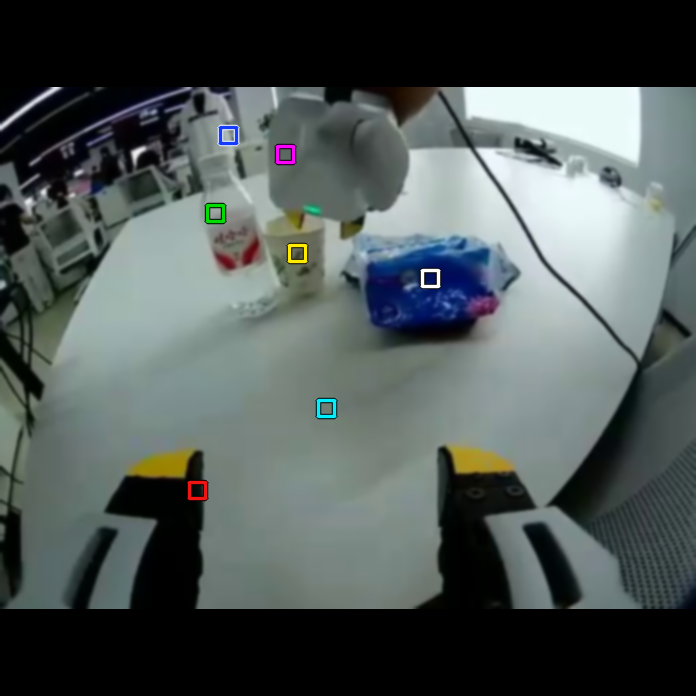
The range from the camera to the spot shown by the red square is 0.089 metres.
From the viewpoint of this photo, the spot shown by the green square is 0.230 metres away.
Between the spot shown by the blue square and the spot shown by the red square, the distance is 2.949 metres.
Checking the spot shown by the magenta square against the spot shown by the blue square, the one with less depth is the spot shown by the magenta square.
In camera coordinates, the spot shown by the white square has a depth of 0.279 metres.
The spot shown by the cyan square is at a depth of 0.229 metres.
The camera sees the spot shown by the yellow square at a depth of 0.291 metres.
